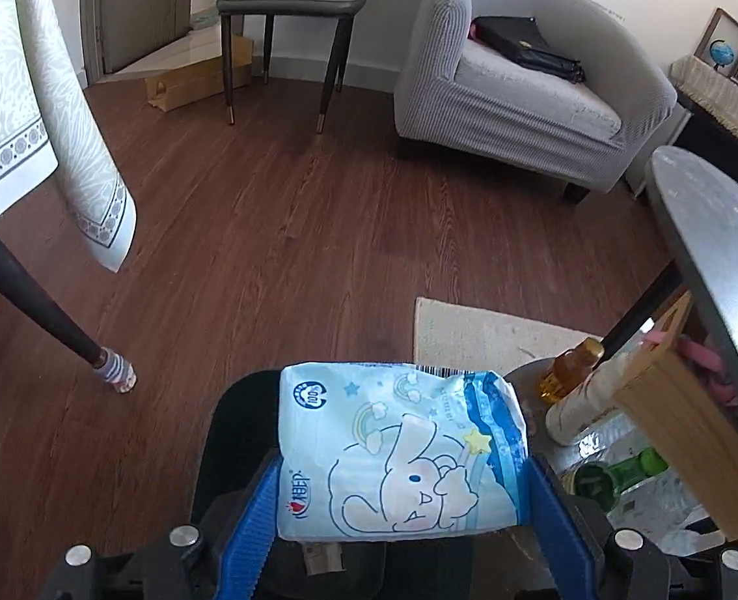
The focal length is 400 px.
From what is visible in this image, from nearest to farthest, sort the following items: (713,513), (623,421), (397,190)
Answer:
1. (713,513)
2. (623,421)
3. (397,190)

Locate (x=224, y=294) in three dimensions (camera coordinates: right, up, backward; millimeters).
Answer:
(-276, 15, -729)

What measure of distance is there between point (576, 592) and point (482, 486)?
0.144 ft

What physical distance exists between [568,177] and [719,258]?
1.01m

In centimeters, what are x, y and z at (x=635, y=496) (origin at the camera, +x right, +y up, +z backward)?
(26.9, -19.1, -30.2)

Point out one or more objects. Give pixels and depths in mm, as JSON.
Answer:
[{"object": "black trash bin", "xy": [343, 593], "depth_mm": 430}, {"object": "light-blue tissue pack", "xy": [402, 450], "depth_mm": 106}, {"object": "wooden box", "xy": [688, 417], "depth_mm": 228}]

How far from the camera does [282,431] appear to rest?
0.11 metres

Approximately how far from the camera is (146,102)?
1.26m

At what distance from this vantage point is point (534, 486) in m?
0.09

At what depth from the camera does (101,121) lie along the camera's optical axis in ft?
3.79

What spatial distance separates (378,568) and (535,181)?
120.7 cm

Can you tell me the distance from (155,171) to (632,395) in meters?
1.15

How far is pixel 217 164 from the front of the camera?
1.00 meters

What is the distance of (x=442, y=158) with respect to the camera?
1180 mm

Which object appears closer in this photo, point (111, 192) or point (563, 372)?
point (111, 192)

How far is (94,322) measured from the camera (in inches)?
25.41

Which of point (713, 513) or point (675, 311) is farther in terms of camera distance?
point (675, 311)

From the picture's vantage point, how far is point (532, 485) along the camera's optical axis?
0.10m
